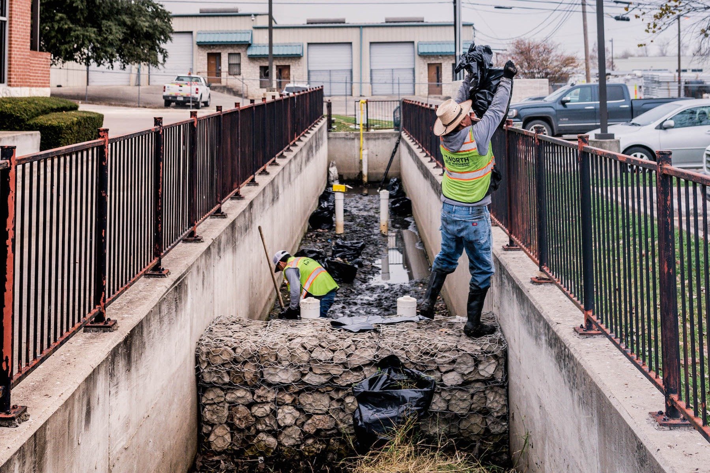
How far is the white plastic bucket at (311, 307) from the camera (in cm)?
821.9
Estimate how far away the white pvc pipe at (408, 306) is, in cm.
752.3
